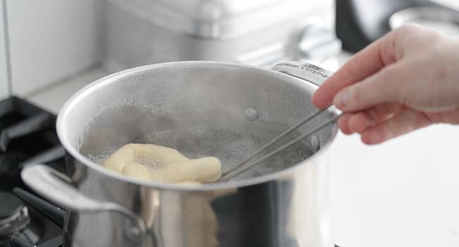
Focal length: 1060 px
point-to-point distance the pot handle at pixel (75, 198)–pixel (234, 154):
0.22 metres
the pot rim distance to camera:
0.84 metres
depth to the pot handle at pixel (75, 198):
0.85 metres
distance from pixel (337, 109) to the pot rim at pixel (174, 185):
0.18 metres
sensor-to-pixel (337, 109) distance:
0.94 metres
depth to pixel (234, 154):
1.03 metres
